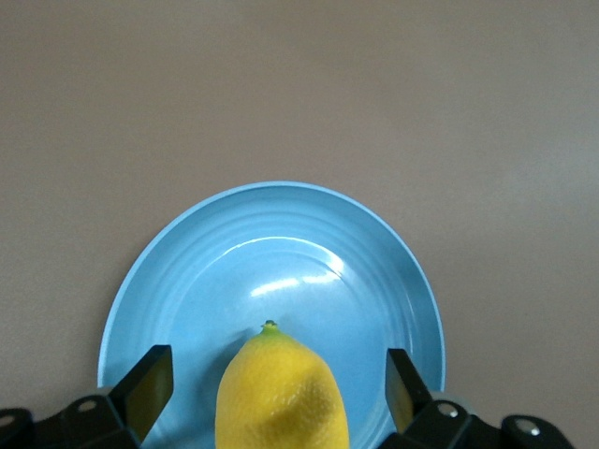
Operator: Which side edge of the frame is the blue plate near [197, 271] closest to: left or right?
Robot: left
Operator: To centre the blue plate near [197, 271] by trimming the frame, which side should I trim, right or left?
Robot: right
